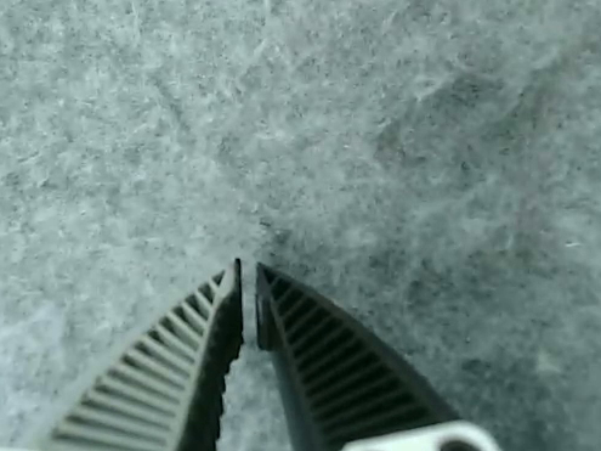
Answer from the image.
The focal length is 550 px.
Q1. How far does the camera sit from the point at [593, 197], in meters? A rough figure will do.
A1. About 0.14 m.

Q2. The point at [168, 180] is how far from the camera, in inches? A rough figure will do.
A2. About 6 in.

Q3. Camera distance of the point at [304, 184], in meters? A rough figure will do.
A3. About 0.15 m.

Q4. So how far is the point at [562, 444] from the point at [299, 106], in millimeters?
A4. About 108 mm.

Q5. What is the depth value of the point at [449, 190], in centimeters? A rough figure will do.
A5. About 15 cm.

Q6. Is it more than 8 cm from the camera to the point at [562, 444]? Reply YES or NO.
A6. YES.

